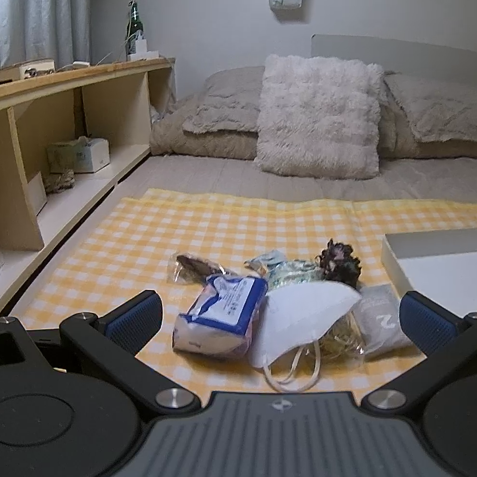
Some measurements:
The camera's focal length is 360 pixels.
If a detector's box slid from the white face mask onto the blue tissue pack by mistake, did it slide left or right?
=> left
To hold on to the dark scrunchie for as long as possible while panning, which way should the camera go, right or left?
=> right
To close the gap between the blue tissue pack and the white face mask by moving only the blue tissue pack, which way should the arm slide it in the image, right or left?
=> right
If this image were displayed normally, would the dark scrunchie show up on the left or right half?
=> right
